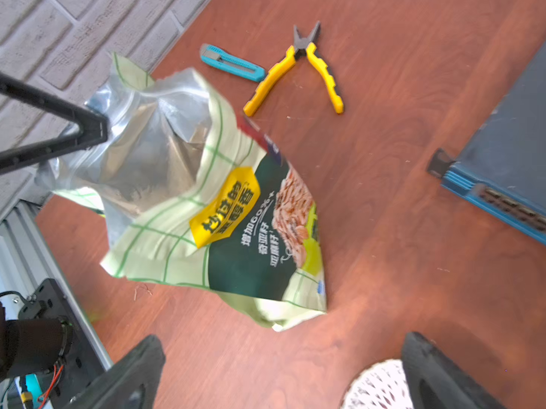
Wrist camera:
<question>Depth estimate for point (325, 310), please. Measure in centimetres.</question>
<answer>25.9</answer>
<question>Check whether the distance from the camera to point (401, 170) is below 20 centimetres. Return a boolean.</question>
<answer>false</answer>
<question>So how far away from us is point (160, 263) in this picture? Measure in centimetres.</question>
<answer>12.2</answer>
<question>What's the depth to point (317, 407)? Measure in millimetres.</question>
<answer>244</answer>
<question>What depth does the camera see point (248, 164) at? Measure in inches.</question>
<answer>5.4</answer>
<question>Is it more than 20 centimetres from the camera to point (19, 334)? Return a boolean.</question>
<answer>true</answer>
